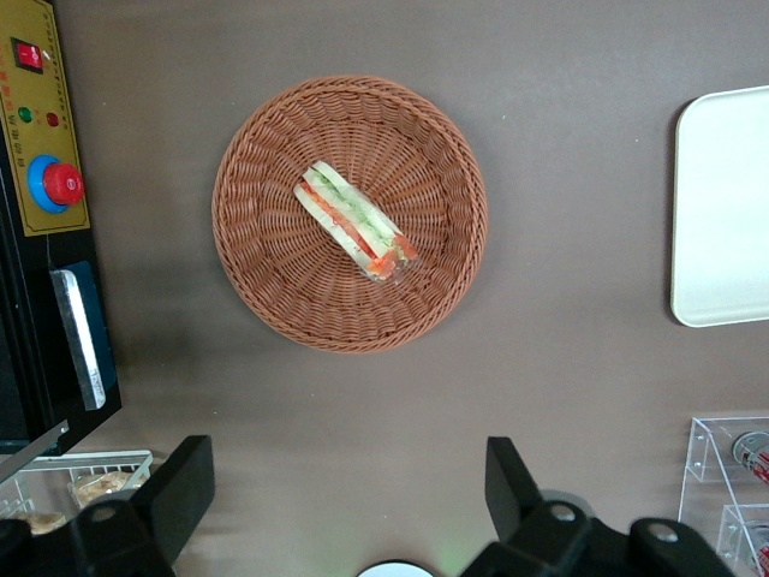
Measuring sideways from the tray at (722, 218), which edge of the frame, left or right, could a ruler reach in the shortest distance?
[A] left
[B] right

B

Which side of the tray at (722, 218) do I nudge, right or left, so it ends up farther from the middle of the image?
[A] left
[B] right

A

